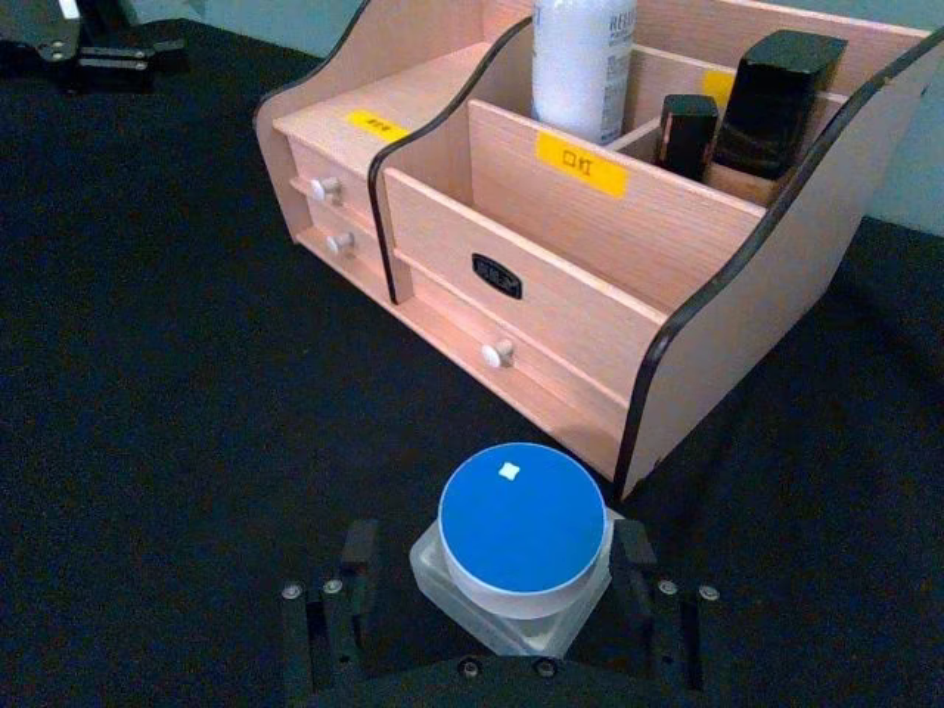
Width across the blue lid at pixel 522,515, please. 0.051 m
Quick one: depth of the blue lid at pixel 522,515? 0.184 m
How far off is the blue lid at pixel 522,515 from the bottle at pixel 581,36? 0.195 m
